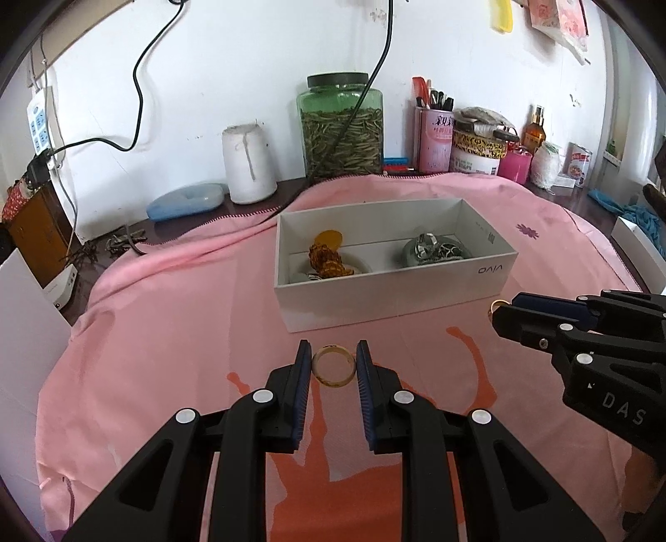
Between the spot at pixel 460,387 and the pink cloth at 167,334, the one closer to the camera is the spot at pixel 460,387.
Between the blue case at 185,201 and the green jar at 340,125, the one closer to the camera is the green jar.
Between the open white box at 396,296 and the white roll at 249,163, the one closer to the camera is the open white box.
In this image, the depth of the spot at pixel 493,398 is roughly 13.2 centimetres.
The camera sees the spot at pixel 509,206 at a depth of 30.4 centimetres.
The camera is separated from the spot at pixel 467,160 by 35.4 centimetres.
